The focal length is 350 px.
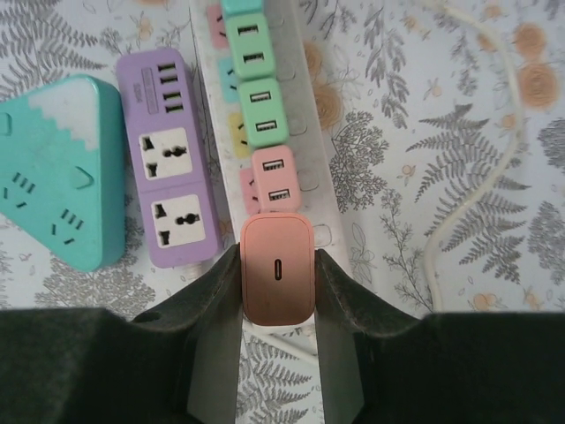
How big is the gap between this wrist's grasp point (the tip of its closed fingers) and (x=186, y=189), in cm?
12.5

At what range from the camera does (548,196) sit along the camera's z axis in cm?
29.6

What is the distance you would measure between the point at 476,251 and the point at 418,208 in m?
0.062

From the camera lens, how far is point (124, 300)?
0.271 meters

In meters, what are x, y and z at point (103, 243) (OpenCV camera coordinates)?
(-0.125, 0.023, 0.240)

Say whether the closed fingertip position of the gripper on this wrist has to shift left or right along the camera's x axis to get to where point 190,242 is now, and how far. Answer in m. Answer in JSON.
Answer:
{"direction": "left", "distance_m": 0.065}

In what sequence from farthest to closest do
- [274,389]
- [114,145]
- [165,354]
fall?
[274,389]
[114,145]
[165,354]

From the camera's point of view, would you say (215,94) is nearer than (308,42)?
Yes

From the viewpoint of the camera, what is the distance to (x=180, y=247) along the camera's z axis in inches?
9.68

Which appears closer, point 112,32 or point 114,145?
point 114,145

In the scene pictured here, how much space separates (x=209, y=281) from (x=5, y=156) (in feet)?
0.736

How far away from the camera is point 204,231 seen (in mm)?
248

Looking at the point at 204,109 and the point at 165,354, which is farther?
the point at 204,109

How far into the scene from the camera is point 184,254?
24.6 centimetres

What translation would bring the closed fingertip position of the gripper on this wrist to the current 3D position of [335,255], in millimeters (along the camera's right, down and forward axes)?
(39, 13, 102)

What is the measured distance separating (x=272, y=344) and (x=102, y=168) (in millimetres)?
181

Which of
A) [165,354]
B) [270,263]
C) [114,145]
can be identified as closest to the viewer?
[165,354]

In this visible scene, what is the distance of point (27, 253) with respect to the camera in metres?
0.268

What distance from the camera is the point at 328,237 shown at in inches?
9.93

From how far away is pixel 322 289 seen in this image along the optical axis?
0.381 ft

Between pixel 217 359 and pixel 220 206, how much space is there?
0.197 meters

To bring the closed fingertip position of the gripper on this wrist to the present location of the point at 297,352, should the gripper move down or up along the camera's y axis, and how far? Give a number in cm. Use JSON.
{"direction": "down", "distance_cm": 9.4}

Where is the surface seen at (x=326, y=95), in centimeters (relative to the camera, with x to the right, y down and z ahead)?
(3.5, -9.6, 29.0)

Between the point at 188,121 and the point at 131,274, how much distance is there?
127mm

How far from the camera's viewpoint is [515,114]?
0.979 ft

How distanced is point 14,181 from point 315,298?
23.0cm

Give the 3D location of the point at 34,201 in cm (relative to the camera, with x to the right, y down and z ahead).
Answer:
(-17.3, -0.6, 23.8)
